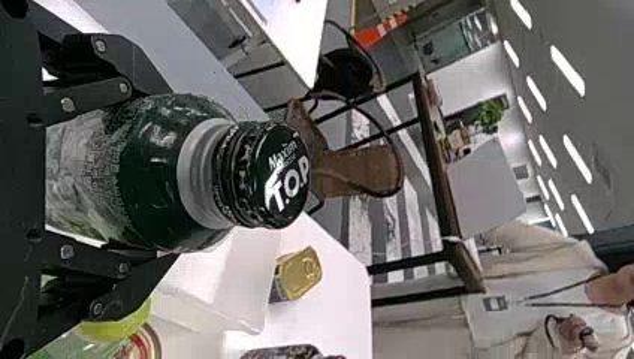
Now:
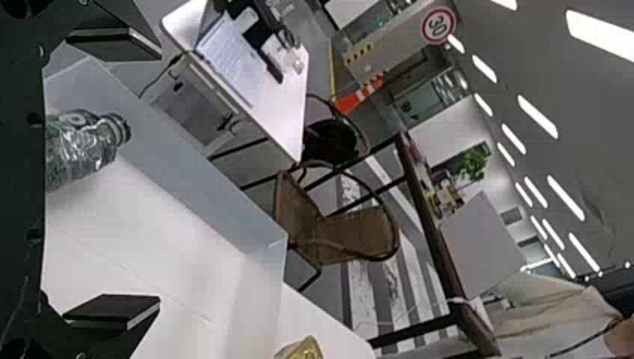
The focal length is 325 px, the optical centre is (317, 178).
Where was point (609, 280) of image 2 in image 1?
[601, 238]
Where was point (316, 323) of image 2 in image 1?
[316, 240]
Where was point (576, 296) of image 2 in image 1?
[567, 248]
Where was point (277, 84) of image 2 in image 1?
[295, 3]
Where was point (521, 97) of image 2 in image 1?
[553, 48]
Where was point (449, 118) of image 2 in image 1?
[472, 66]
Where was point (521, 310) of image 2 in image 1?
[510, 256]
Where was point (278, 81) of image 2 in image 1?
[297, 1]
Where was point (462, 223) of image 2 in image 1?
[472, 167]
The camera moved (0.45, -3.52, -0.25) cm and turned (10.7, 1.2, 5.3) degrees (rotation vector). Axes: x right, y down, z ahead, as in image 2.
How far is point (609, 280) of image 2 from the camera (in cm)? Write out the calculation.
Same point in image 1: (601, 238)
Lens distortion: small
With the camera's turn undone = (601, 238) rotated by (-10.7, -1.2, -5.3) degrees = (609, 274)
Parallax in y = 274 − 280 = -6 px, too small to triangulate
Depth ≈ 145.3 cm
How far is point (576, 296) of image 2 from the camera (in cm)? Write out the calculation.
Same point in image 1: (567, 248)
Lens distortion: small
With the camera's turn undone = (567, 248) rotated by (-10.7, -1.2, -5.3) degrees = (578, 288)
Parallax in y = 288 − 296 = -8 px, too small to triangulate
Depth ≈ 131.8 cm
